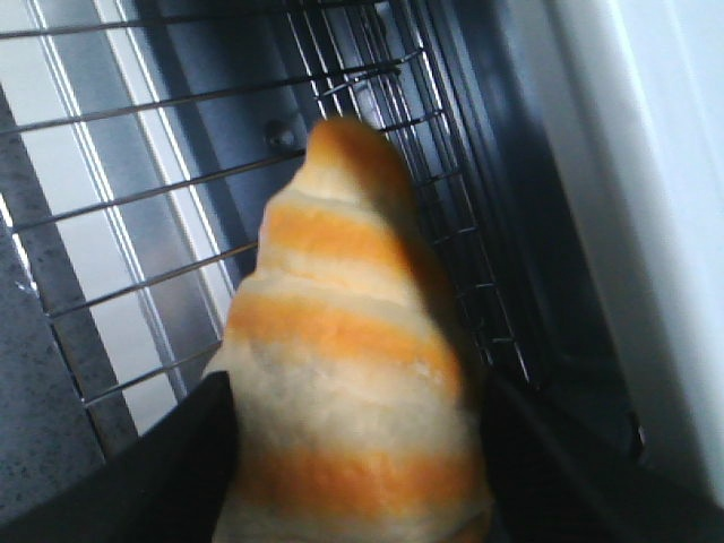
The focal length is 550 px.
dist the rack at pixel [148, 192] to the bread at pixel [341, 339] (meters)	0.127
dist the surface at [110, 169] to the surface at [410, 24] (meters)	0.164
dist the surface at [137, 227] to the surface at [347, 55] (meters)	0.140
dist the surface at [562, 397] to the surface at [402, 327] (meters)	0.244
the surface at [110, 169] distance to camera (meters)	0.194
